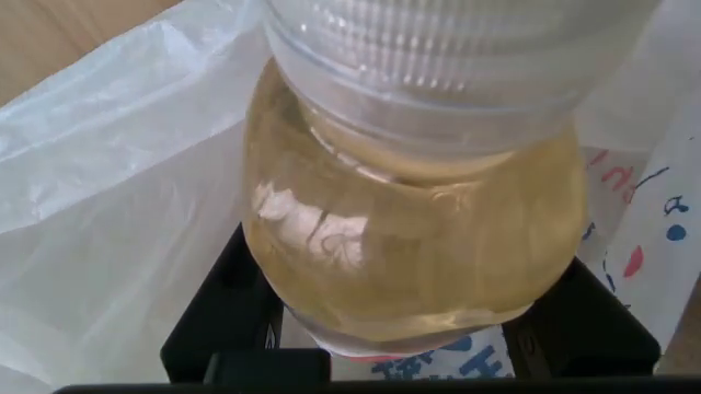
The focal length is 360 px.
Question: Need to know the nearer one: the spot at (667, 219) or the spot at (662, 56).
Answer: spot at (667, 219)

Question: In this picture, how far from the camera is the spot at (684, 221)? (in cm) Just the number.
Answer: 10.3

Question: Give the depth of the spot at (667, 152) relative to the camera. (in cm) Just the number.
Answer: 11.3

